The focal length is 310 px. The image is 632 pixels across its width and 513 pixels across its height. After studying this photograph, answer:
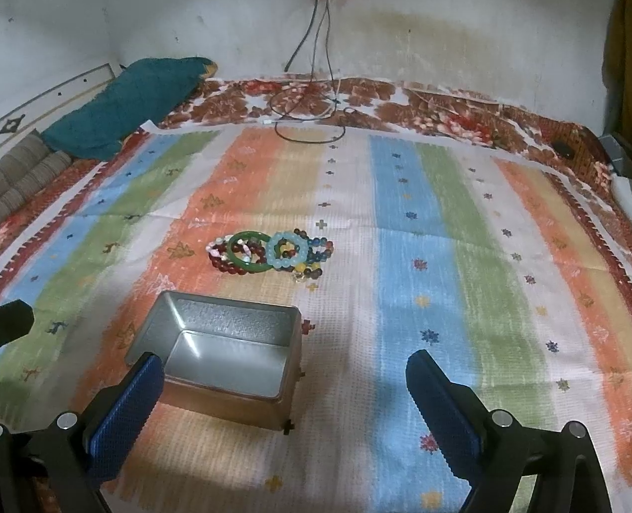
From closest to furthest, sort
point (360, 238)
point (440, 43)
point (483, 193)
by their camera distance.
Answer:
point (360, 238) → point (483, 193) → point (440, 43)

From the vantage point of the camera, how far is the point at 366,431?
0.236 meters

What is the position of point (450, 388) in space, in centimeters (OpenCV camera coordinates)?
(4.4, 4.1, 8.5)

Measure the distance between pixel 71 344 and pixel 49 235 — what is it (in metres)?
0.323

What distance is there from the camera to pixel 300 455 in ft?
0.717

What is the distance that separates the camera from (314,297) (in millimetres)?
357

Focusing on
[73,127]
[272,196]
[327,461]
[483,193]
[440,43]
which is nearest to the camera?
[327,461]

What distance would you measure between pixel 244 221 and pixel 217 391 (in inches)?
11.83

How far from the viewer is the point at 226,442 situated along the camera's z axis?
22.3 cm

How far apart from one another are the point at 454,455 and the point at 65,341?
409mm

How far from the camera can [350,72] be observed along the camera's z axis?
0.941 metres

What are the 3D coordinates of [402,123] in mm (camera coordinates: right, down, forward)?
(250, -380, 792)

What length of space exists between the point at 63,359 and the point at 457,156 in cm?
85.6

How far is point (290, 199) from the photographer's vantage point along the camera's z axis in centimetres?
50.1

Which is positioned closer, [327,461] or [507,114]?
[327,461]

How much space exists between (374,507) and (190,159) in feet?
2.264

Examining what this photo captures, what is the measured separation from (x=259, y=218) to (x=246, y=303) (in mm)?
216

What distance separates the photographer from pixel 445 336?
0.316 m

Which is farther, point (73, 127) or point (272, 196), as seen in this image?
point (73, 127)

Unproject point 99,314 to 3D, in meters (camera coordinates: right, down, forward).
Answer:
(-0.272, 0.070, 0.311)

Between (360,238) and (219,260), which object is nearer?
(219,260)

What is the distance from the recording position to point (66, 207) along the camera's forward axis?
50.9 cm

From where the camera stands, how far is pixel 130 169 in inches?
23.93
